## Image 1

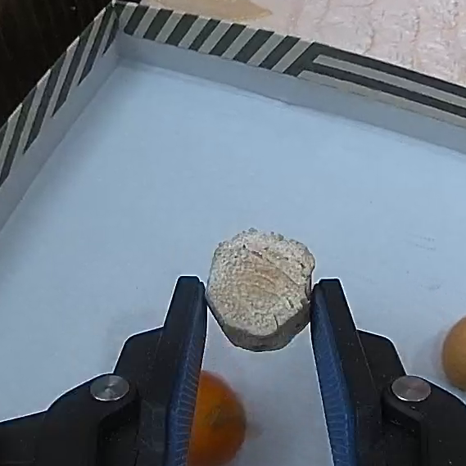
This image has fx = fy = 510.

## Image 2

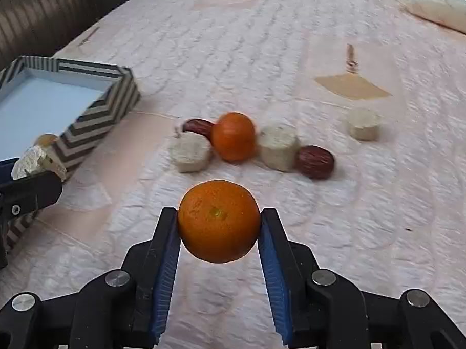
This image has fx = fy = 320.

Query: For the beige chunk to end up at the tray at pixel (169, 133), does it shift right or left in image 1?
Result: left
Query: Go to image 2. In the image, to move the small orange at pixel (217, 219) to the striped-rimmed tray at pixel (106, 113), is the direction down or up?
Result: up
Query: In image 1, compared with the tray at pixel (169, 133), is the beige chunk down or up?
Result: down
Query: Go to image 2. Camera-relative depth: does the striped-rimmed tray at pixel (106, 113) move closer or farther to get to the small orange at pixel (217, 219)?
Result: closer
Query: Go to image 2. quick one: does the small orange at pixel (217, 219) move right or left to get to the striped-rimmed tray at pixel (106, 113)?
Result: left
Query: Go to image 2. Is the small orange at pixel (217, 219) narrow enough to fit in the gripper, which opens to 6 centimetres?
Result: yes
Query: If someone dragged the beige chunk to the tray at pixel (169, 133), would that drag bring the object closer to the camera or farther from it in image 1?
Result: farther
